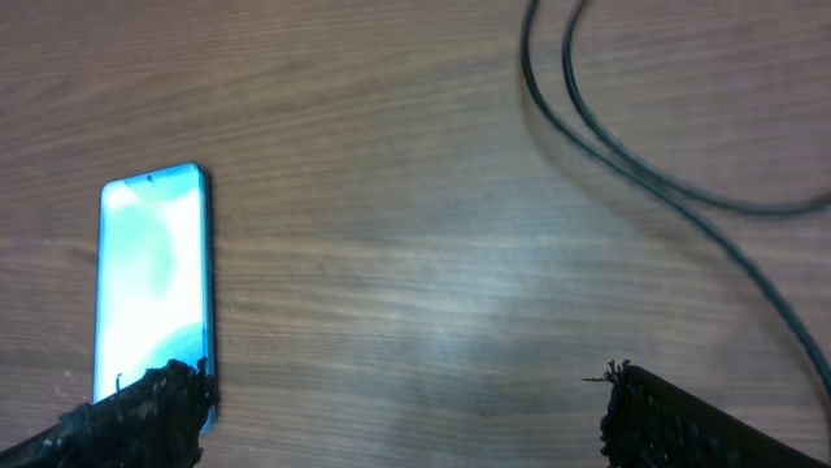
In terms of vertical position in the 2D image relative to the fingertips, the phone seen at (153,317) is further up.
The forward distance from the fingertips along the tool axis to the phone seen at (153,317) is 13 cm.
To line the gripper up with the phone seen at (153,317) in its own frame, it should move 15 cm left and 8 cm down.
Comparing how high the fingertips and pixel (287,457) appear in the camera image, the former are higher.
